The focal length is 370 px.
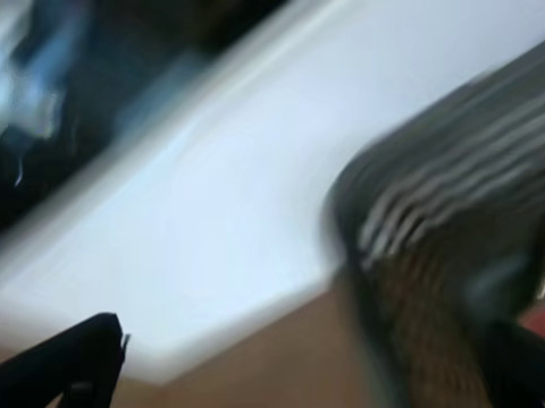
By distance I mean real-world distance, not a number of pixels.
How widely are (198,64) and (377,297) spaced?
0.881ft

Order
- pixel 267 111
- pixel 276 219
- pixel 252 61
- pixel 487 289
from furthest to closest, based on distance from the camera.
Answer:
1. pixel 276 219
2. pixel 487 289
3. pixel 267 111
4. pixel 252 61

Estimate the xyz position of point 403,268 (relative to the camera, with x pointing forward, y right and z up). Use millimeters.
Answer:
(340, 124, -61)

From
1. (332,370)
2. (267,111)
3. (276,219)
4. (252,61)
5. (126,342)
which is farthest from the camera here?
(126,342)

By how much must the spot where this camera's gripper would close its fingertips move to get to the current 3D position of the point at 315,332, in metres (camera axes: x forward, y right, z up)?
(0.496, 0.063, -0.174)

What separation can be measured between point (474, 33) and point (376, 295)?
0.259 m

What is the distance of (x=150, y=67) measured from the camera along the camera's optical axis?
364 mm

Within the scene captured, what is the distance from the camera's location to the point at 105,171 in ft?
1.440

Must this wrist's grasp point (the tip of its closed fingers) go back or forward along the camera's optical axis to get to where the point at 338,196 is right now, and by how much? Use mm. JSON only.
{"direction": "forward", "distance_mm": 224}

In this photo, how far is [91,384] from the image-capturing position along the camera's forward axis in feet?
0.283

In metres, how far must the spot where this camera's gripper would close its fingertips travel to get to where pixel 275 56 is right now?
0.306

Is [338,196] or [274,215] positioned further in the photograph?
[274,215]

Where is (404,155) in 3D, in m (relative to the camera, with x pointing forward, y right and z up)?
(0.316, 0.116, 0.042)

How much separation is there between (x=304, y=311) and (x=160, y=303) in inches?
9.54

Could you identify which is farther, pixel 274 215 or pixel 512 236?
pixel 274 215

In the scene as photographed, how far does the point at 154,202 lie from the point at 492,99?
38.2 centimetres

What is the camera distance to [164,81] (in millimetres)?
371

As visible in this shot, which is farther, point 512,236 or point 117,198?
point 117,198

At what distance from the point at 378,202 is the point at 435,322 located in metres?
0.126

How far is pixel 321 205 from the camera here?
1.587 feet

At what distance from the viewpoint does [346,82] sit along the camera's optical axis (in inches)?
14.19

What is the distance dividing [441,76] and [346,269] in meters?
0.220

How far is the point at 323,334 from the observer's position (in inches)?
22.79

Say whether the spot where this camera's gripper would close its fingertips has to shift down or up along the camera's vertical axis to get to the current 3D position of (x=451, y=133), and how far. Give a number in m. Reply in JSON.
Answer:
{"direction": "up", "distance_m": 0.098}

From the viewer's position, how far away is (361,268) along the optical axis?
283 mm

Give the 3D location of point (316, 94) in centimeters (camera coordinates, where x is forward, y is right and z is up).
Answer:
(37.0, 4.5, 11.0)

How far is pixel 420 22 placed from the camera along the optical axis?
32.5cm
